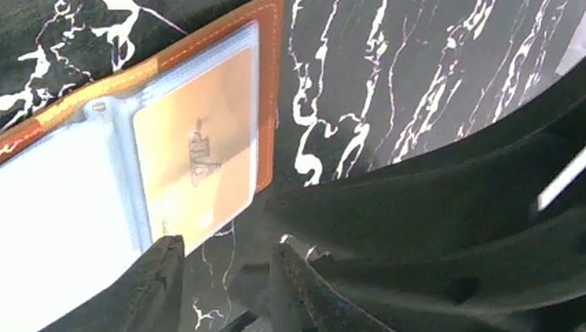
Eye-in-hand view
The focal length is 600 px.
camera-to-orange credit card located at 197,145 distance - 22 centimetres
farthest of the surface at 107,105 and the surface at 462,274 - the surface at 107,105
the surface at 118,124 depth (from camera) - 19 centimetres
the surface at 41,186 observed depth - 17 centimetres
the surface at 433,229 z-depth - 20 centimetres
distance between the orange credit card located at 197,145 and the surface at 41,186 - 6 centimetres
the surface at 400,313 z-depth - 17 centimetres
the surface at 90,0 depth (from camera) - 16 centimetres
